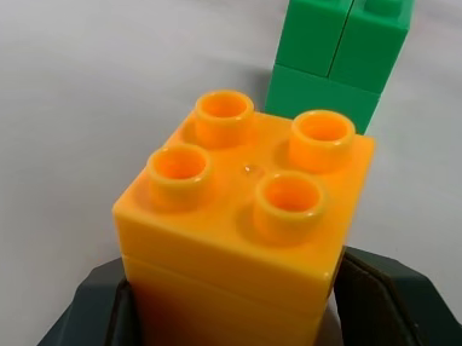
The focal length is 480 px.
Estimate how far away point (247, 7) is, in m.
0.207
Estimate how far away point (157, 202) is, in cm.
7.3
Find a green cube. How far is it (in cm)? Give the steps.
Position in the image: (295, 91)
Edge pixels: (269, 87), (371, 116)
Apparent size = sqrt((371 - 269)^2 + (116 - 87)^2) = 106 px
True size ≈ 3.1 cm
Depth = focal length * true size / apparent size = 480 * 3.1 / 106 = 14.0 cm
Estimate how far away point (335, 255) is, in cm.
6.7
